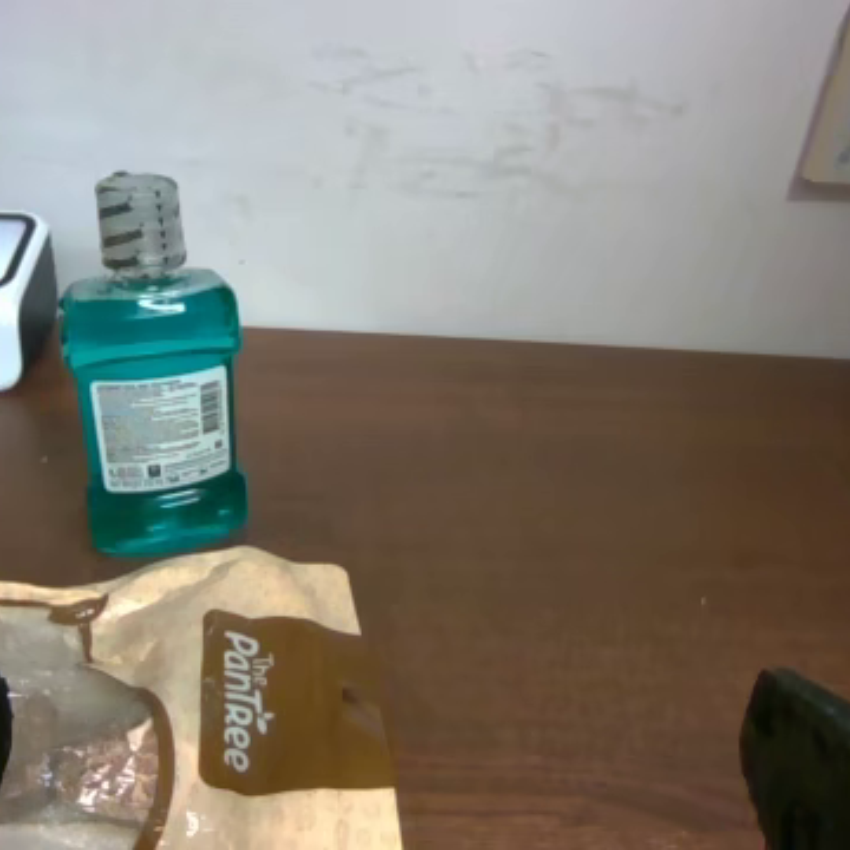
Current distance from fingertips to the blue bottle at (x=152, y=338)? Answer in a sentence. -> The separation between the fingertips and the blue bottle at (x=152, y=338) measures 253 mm.
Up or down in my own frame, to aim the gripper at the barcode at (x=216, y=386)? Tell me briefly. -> Move down.
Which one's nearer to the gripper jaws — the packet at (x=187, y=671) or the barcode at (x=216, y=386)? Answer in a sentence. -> The hand is nearer to either the packet at (x=187, y=671) or the barcode at (x=216, y=386), and that one is the packet.
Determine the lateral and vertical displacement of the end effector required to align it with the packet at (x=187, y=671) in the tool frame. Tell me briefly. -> You'd move 68 mm left and 126 mm down.
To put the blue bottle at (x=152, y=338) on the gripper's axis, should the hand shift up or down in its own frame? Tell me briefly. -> It's down.
